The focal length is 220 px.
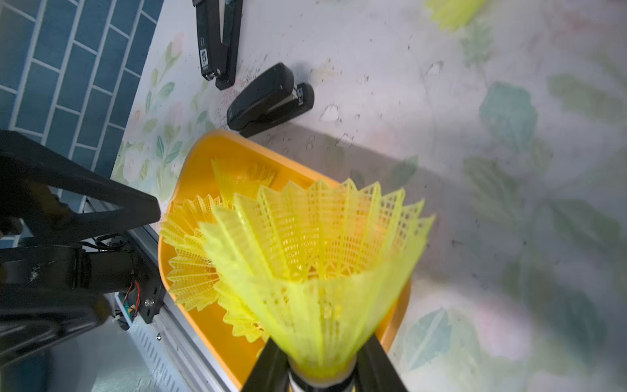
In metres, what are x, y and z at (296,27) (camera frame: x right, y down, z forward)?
(-0.023, -0.201, 0.274)

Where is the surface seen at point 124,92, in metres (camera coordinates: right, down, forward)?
(-0.458, -0.244, 0.528)

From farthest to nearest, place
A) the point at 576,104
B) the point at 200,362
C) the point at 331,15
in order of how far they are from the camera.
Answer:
the point at 200,362 > the point at 331,15 > the point at 576,104

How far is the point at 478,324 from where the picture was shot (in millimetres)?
156

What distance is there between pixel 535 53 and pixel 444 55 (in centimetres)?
5.9

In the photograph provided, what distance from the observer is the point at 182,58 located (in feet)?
1.30

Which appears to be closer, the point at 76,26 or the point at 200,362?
the point at 200,362

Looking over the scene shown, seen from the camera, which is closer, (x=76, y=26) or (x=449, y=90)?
(x=449, y=90)

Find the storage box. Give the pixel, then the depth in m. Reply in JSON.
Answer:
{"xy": [206, 329], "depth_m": 0.198}

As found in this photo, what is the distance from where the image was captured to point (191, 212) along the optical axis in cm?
24.9

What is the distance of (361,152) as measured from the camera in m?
0.21

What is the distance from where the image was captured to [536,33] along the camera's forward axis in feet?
0.53

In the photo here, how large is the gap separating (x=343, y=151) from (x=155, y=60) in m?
0.47

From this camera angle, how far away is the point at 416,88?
0.642ft

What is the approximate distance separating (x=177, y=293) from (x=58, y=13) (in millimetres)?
595

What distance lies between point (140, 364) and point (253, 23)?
516 mm

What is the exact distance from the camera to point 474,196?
0.17m

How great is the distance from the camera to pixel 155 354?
331 mm
